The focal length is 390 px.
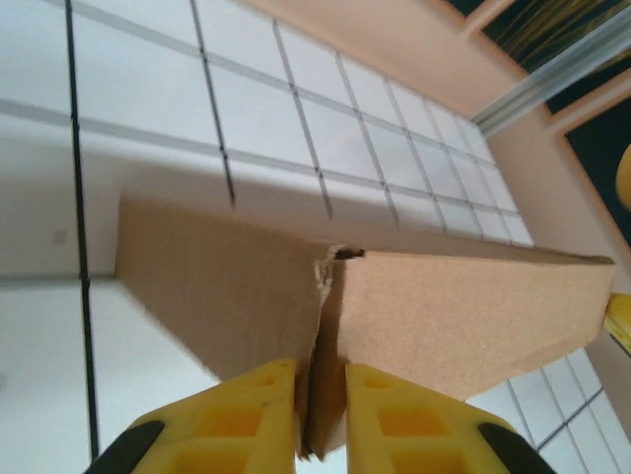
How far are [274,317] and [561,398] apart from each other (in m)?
0.533

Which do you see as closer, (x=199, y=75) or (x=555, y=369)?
(x=199, y=75)

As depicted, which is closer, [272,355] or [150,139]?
[272,355]

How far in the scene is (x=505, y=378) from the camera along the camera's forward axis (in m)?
0.167

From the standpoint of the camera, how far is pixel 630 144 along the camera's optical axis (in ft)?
2.119

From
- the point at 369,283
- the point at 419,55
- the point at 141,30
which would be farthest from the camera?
the point at 419,55

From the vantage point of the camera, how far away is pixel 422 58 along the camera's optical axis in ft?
1.994

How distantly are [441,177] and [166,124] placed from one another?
38.9 cm

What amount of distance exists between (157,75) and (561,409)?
0.566 meters

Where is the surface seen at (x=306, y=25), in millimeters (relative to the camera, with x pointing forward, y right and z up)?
(481, -9, 266)

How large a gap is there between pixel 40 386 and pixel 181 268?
0.089m

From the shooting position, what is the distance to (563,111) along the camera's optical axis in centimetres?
72.0

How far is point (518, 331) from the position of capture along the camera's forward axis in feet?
0.544

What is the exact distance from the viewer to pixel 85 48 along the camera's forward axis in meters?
0.257

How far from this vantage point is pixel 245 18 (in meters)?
0.398

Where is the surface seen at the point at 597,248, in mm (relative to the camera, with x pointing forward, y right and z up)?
(666, 491, -16)

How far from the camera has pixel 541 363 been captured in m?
0.198

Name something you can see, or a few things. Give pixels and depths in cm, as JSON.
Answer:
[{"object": "paper box", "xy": [463, 307], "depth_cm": 12.9}]
